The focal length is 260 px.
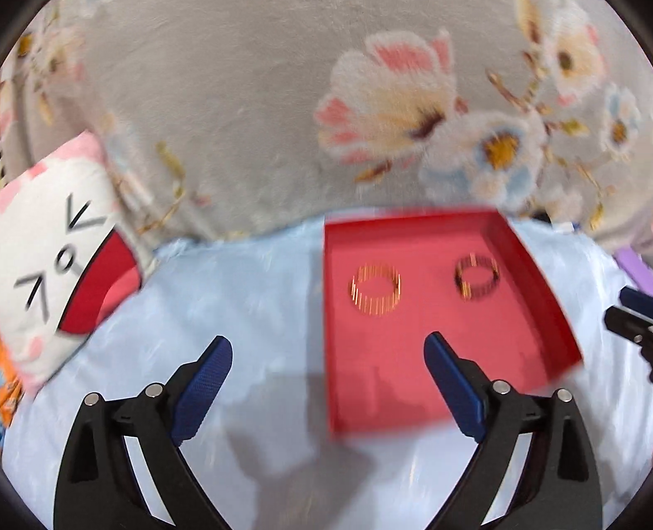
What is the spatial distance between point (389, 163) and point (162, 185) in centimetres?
34.8

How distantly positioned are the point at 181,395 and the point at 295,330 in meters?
0.20

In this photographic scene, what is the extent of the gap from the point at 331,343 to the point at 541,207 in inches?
17.94

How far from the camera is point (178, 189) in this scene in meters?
0.34

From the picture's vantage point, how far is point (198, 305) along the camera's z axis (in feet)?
0.96

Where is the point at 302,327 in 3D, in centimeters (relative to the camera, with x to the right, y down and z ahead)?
(-2.6, 6.7, 26.8)

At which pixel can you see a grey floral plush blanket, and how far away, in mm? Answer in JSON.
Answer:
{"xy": [264, 118], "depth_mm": 269}

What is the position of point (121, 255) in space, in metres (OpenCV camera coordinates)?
(-0.314, -0.014, 0.299)

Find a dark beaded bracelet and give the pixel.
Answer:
(477, 277)

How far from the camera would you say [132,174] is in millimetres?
318

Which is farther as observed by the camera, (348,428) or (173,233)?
(173,233)

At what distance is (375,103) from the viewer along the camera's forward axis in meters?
0.25

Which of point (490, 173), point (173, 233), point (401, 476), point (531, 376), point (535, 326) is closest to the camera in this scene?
point (401, 476)

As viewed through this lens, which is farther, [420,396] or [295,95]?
[295,95]

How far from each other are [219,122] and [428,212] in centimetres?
29.0

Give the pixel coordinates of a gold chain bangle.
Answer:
(376, 289)

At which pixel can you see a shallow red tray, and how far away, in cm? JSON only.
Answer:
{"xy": [533, 308], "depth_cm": 22.2}

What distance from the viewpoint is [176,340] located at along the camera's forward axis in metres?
0.25

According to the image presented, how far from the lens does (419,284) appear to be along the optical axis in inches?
11.14

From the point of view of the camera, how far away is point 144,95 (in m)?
0.22

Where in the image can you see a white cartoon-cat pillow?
[56, 251]

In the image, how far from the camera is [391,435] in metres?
0.18
